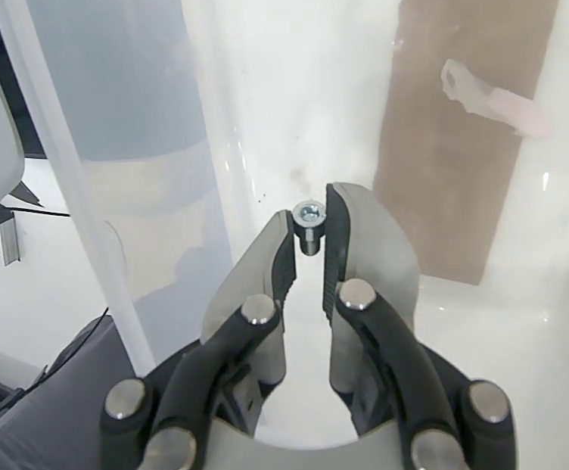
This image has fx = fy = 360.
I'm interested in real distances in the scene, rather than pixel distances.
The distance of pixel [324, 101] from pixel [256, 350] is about 12.8 cm.
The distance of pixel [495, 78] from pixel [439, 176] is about 4.8 cm.
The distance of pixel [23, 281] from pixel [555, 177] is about 209.8 cm.
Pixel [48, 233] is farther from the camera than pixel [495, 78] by 133.3 cm.
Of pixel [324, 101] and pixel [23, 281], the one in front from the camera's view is pixel [324, 101].
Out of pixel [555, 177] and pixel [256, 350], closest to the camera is pixel [256, 350].
